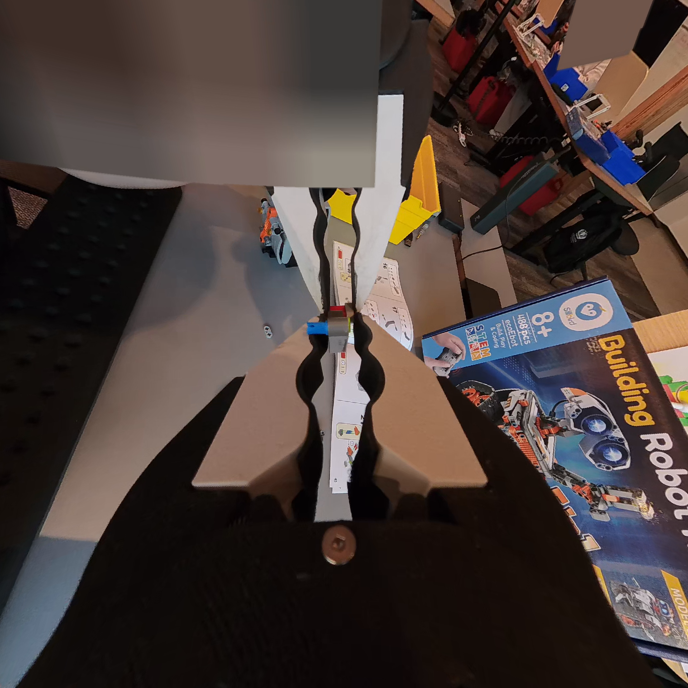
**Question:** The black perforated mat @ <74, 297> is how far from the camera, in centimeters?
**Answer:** Somewhere near 26.1 cm.

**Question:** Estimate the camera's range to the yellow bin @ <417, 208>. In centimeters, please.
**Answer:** It's about 45.4 cm away.

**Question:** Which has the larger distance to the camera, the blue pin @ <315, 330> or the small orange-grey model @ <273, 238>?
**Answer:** My answer is the small orange-grey model.

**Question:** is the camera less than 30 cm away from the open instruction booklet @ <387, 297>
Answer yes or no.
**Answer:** No

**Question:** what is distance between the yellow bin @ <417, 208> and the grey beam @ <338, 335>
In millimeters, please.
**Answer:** 416 mm

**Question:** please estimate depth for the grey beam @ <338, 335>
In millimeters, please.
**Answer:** The camera is 115 mm from the grey beam @ <338, 335>.

